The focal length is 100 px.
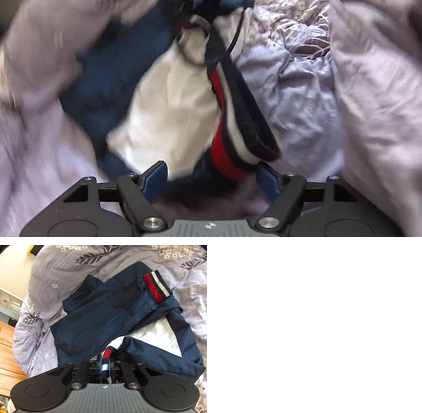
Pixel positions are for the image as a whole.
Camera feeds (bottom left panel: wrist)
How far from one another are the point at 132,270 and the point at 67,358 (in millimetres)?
369

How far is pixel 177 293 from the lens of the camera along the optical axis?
6.11 inches

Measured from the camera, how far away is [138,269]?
8.93 inches

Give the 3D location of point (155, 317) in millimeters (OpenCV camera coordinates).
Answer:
(96, -34, 166)

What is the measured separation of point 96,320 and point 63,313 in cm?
29.2

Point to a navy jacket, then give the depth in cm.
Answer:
(97, 317), 28.7 cm

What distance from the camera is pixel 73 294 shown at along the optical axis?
37.2 centimetres

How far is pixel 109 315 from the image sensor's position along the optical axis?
0.853 ft

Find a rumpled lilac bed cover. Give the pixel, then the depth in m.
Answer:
(64, 277), 0.331 m

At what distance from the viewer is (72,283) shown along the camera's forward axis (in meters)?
0.371

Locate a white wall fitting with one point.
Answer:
(8, 301)

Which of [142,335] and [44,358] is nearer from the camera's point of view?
[142,335]

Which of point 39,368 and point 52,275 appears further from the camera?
point 39,368

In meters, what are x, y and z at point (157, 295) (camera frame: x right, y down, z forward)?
(0.106, -0.080, 0.168)

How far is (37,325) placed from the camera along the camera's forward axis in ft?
1.592

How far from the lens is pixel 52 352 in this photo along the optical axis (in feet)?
1.481

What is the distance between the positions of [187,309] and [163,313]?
2.21 inches

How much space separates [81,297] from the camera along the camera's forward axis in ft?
1.206

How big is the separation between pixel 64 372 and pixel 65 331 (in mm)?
307

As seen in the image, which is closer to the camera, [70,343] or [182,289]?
[182,289]
